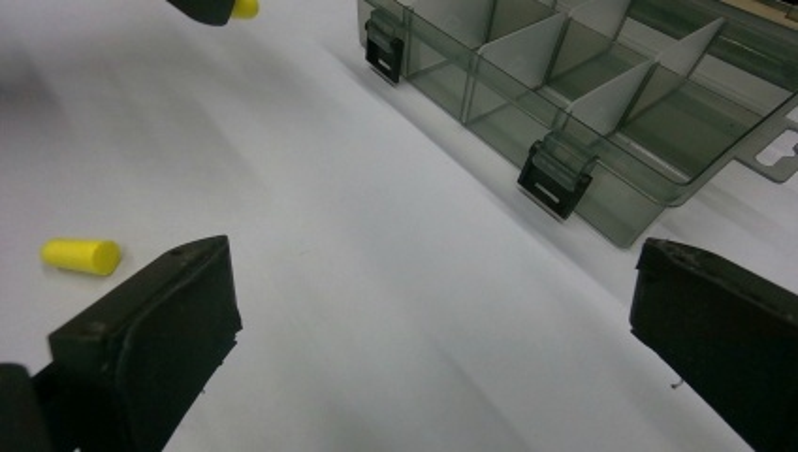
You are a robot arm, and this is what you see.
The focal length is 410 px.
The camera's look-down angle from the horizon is 54 deg.
